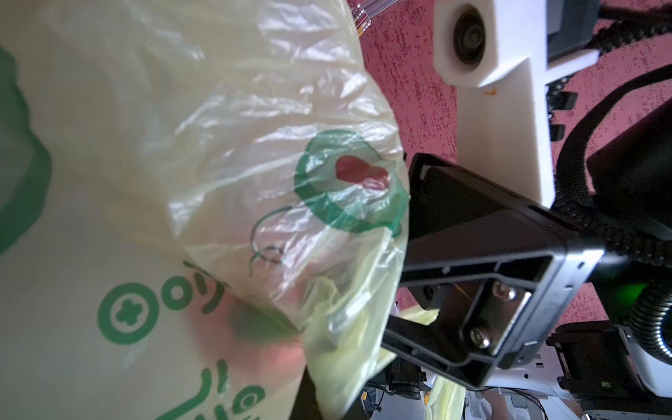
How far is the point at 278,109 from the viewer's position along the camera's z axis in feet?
0.192

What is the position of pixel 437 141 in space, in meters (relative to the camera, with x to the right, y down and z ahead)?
(0.276, -0.175, 0.707)

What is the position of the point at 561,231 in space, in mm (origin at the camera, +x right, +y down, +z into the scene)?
(76, 7, 90)

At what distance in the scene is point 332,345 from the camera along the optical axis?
6.5cm

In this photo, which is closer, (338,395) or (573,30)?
(338,395)

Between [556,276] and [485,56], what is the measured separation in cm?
7.5

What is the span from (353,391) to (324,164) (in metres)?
0.055

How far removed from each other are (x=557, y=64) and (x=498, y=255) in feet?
0.228

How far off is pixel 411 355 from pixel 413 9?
2.665 feet

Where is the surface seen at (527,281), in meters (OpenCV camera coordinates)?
(0.062, 0.021, 0.086)

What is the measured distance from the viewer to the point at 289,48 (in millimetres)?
59

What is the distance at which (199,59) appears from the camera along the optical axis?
0.173ft

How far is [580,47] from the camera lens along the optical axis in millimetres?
93

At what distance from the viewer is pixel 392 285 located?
0.244ft

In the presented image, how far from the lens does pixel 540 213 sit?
101 mm

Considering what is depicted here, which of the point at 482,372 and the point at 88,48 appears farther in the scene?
the point at 482,372

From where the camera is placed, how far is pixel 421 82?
696 millimetres

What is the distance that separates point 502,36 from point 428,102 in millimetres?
678

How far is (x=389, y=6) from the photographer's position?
0.695 metres

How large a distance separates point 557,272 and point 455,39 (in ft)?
0.292
